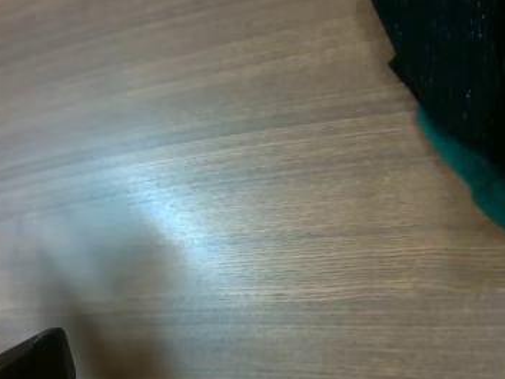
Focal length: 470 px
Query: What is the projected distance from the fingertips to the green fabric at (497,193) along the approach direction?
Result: 24.1 cm
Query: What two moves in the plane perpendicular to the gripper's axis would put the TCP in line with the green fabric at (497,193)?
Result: 14.1 cm to the right and 8.0 cm down
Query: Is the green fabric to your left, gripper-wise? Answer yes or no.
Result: no
